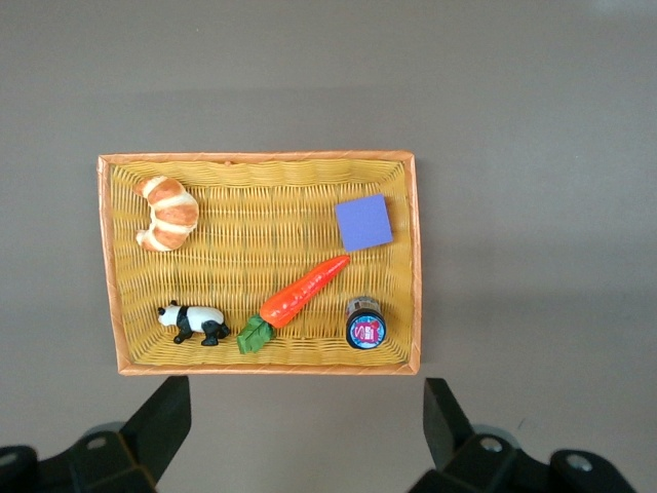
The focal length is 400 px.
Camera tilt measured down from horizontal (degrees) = 85
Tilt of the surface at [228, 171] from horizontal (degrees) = 62
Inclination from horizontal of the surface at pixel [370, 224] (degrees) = 2
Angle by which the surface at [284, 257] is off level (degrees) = 1
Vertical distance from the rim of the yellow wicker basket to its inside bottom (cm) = 6.4
